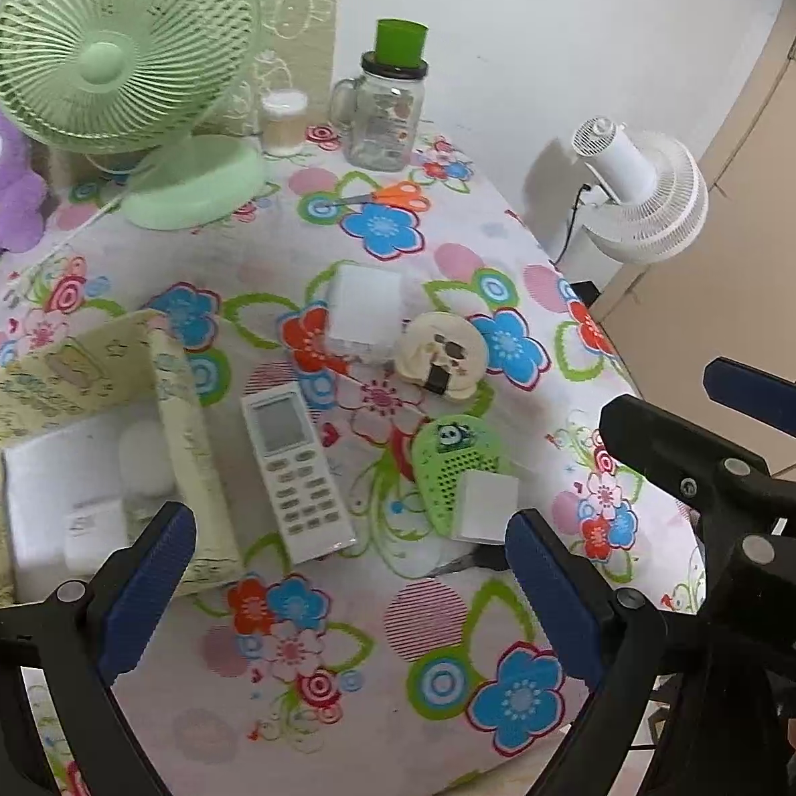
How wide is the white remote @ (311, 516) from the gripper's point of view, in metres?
0.043
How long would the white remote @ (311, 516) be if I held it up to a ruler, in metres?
0.120
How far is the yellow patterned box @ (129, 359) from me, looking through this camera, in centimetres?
23.7
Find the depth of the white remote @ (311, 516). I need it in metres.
0.254
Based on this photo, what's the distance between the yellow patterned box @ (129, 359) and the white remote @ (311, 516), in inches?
6.1
